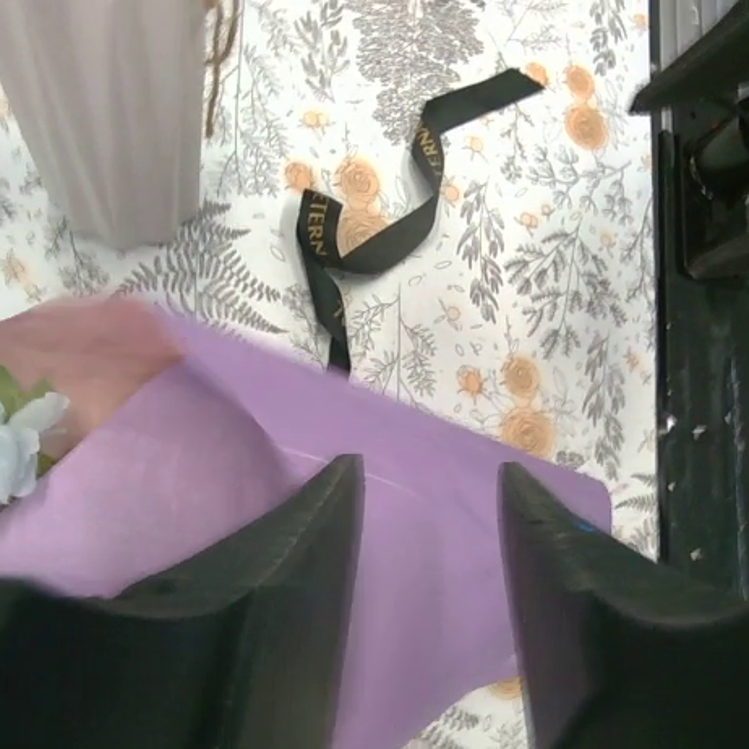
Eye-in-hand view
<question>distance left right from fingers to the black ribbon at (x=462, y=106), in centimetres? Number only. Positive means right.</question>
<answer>2.1</answer>
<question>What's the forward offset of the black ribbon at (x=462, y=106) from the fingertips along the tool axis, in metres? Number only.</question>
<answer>0.378</answer>
